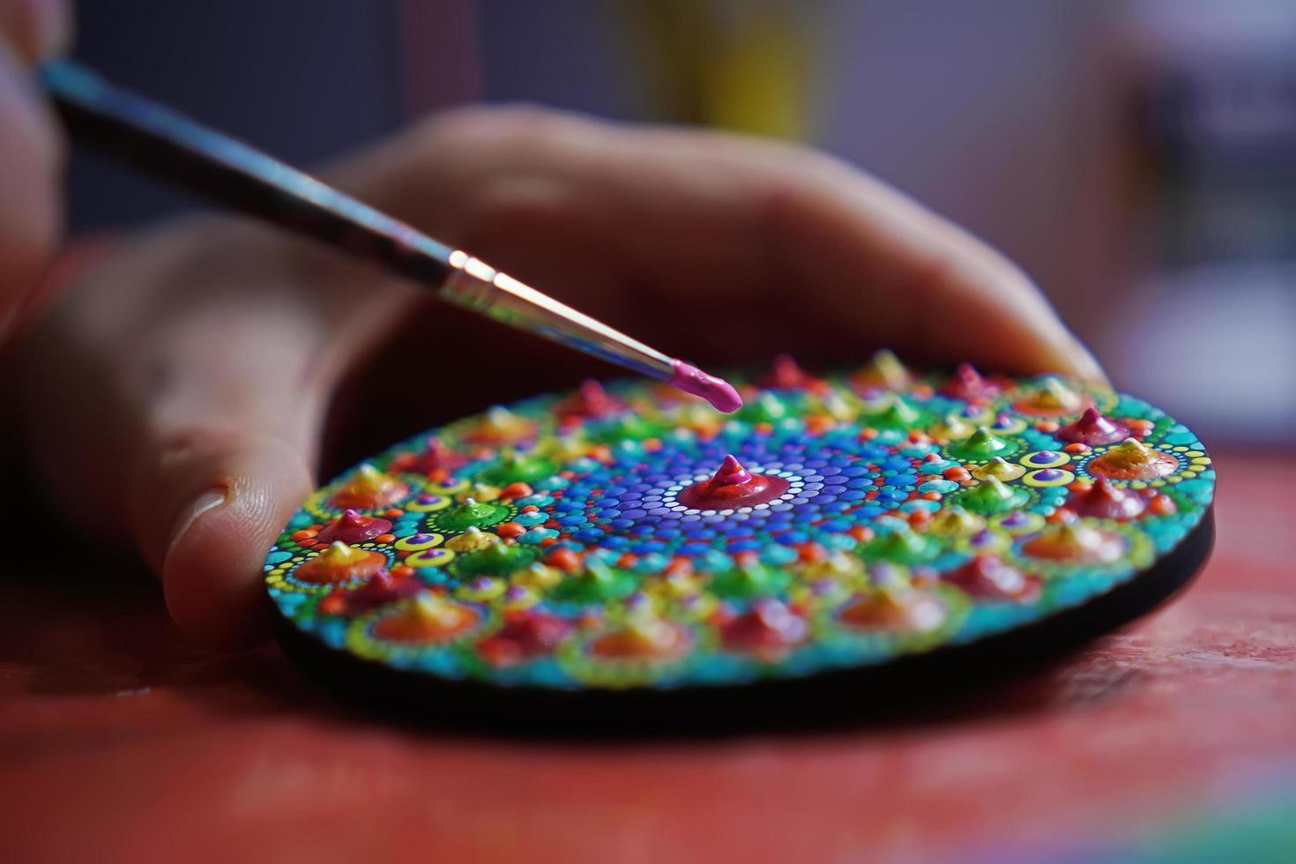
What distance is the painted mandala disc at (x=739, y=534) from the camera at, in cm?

roughly 16.9 centimeters

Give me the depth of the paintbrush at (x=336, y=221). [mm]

roughly 196 millimeters

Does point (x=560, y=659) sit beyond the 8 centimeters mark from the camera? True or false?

true

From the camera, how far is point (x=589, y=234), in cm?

roughly 24.3 centimeters

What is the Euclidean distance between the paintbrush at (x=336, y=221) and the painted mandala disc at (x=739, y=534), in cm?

roughly 5.8 centimeters

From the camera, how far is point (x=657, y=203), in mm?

roughly 239 millimeters

